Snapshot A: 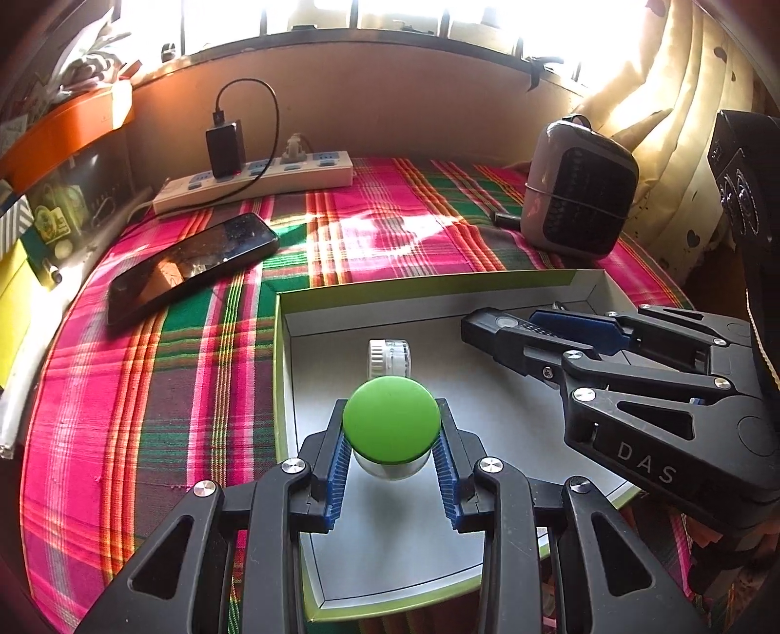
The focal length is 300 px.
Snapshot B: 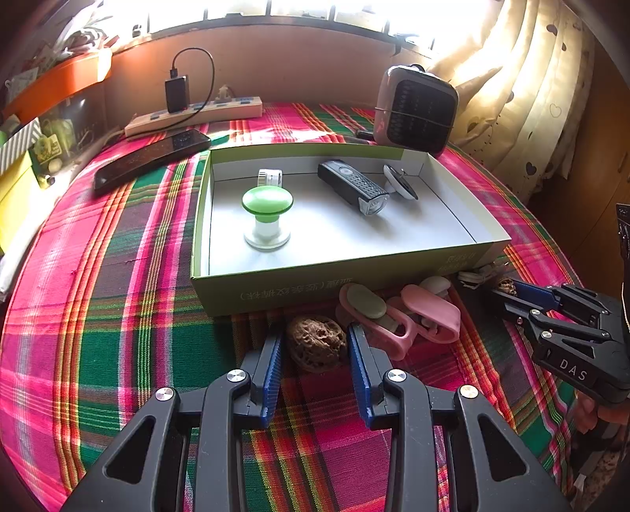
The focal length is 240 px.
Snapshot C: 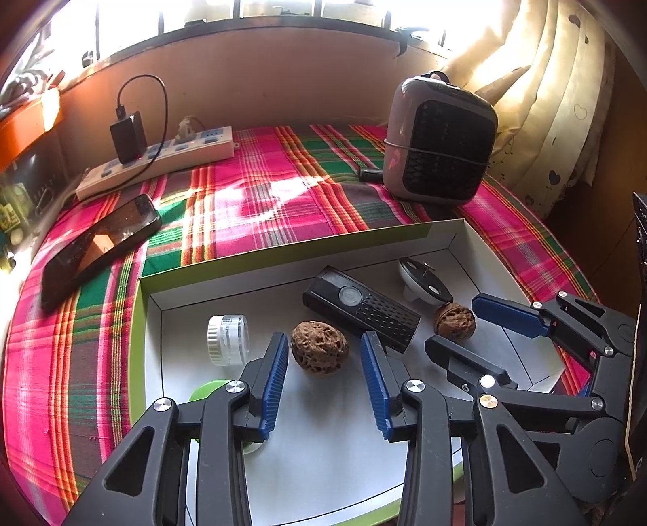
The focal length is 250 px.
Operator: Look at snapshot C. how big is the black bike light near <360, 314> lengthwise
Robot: 6.4 cm
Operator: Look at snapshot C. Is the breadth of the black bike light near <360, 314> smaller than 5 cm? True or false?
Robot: True
